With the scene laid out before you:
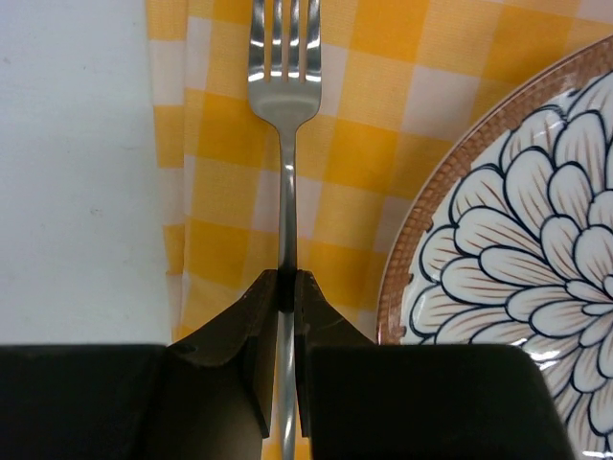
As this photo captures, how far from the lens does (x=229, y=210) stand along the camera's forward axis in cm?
15.3

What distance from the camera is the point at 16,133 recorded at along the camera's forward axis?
17.2cm

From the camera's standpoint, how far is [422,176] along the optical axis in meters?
0.148

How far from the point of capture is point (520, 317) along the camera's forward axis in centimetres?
15.7

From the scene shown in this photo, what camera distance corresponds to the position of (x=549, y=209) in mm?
145

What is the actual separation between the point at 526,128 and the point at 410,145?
0.040m

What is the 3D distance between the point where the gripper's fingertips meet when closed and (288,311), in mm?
16

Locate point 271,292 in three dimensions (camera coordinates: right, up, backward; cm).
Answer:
(-1.1, -1.8, -11.5)

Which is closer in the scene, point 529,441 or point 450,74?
point 529,441

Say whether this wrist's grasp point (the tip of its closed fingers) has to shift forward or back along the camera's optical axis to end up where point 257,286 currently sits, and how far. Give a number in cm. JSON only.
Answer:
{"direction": "back", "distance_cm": 3.0}

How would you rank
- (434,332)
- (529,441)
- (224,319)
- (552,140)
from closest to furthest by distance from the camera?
1. (529,441)
2. (224,319)
3. (552,140)
4. (434,332)

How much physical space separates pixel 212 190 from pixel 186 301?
5.2 cm

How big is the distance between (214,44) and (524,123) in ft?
0.371

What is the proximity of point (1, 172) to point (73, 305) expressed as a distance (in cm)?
7.2

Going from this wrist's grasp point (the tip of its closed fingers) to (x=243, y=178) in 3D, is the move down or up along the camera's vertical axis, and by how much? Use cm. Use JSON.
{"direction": "up", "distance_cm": 3.9}

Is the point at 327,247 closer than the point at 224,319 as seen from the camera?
No

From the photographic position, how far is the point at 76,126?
0.169 meters

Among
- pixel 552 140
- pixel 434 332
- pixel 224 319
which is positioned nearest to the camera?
pixel 224 319

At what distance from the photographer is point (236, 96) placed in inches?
5.63

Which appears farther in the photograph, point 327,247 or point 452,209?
point 327,247

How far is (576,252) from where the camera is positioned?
0.487ft

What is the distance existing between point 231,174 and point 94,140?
0.237 ft

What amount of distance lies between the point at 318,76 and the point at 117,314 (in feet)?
0.492

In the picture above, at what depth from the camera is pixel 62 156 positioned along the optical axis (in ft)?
0.566

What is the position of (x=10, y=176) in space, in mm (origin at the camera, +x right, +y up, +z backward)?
(-143, 28, -178)

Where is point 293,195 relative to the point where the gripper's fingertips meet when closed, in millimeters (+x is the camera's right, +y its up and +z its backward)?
(0, 32, 5)

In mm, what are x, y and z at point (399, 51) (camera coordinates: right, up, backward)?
(34, 68, -138)
